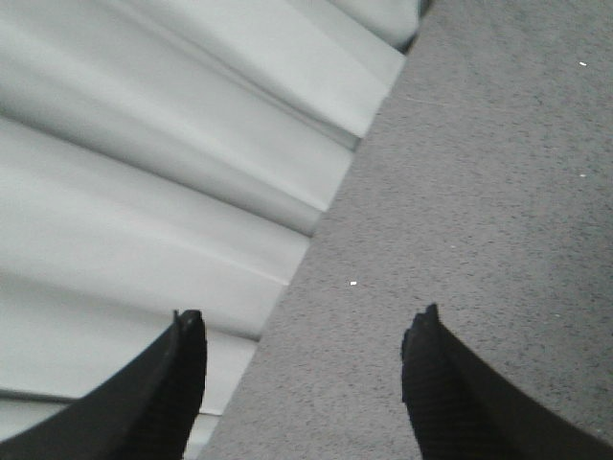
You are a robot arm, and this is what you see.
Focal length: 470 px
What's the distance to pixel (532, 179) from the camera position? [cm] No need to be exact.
about 46 centimetres
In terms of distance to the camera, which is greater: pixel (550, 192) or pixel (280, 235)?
pixel (280, 235)
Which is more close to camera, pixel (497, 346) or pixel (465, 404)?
pixel (465, 404)
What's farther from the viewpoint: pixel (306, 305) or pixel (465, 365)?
pixel (306, 305)
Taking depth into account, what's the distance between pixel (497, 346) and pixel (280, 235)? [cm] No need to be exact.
about 28 centimetres
